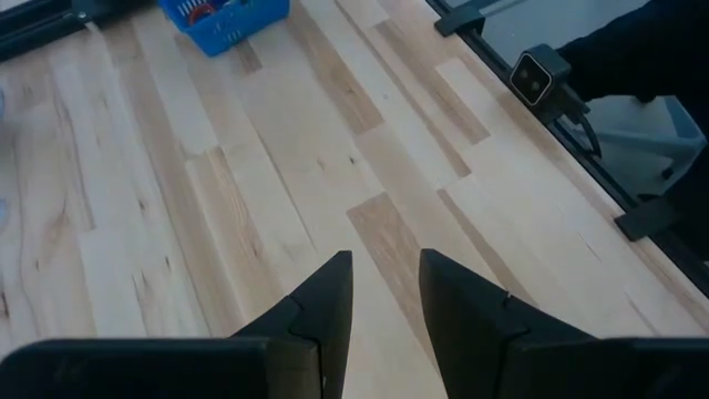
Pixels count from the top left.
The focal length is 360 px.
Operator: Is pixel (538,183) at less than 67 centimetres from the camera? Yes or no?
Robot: yes
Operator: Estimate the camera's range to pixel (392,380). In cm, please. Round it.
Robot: approx. 30 centimetres
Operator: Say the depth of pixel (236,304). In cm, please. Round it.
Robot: approx. 34 centimetres
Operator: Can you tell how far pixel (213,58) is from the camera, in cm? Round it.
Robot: approx. 47 centimetres
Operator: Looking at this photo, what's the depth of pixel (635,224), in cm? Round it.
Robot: approx. 33 centimetres
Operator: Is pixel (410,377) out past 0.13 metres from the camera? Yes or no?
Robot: yes
